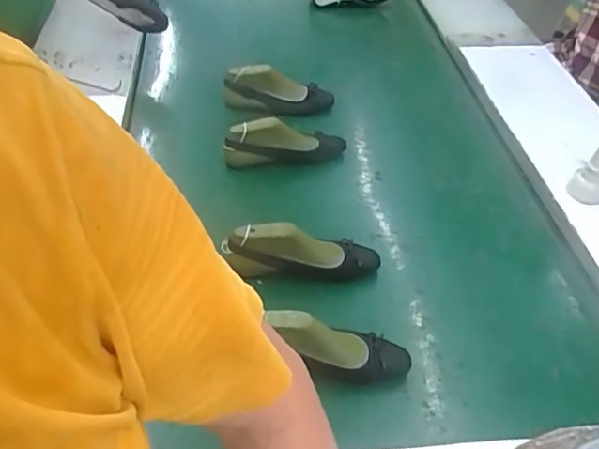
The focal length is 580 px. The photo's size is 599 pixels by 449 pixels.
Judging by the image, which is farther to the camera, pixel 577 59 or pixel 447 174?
pixel 577 59

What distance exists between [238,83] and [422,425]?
2.925ft

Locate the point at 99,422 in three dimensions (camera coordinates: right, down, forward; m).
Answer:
(-0.087, 0.085, 0.252)

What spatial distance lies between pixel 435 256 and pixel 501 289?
0.129m

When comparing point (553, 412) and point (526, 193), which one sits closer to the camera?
point (553, 412)

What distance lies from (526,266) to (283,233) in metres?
0.466

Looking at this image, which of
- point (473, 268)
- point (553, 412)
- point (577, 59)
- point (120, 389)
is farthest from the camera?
point (577, 59)

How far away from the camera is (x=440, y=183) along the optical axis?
4.135 feet

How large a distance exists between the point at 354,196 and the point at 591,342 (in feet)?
1.774

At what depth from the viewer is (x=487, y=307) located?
3.282 ft

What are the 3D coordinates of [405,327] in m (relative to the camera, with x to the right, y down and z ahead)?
(0.168, 0.164, 0.928)

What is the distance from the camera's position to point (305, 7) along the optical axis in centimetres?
194.0

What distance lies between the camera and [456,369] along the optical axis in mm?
890

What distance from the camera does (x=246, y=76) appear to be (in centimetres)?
135.7

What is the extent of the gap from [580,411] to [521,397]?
3.13 inches

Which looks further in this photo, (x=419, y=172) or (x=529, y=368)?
(x=419, y=172)

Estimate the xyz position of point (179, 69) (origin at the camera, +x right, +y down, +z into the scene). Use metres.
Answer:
(-0.460, -0.597, 2.240)

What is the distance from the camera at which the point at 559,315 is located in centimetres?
100.4

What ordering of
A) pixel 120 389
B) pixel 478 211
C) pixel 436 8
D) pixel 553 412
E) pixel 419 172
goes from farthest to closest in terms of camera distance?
pixel 436 8, pixel 419 172, pixel 478 211, pixel 553 412, pixel 120 389

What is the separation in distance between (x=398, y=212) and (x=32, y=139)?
1.135m

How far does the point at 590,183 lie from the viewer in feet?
3.718

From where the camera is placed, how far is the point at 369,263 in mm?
1029

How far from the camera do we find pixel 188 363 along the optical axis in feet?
1.006
